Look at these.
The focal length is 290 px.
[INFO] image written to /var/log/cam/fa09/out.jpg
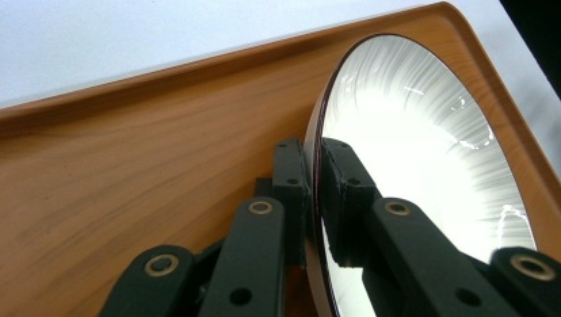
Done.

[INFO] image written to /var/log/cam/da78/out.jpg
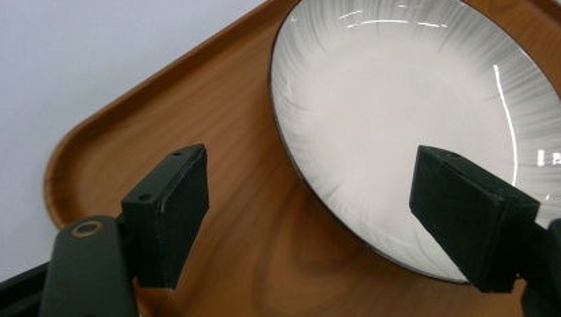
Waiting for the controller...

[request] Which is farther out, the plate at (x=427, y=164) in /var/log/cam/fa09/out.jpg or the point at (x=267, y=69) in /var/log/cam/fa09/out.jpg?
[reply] The plate at (x=427, y=164) in /var/log/cam/fa09/out.jpg
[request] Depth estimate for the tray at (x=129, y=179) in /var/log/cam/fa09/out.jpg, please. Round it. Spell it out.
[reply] Ten centimetres
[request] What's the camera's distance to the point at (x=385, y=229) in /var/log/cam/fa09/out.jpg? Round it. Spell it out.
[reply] Seven centimetres
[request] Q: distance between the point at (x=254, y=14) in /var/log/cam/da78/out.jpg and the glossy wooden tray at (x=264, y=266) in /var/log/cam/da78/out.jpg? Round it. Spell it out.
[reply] Fourteen centimetres
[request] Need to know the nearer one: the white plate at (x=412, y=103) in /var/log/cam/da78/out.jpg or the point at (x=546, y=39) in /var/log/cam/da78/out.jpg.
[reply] The white plate at (x=412, y=103) in /var/log/cam/da78/out.jpg
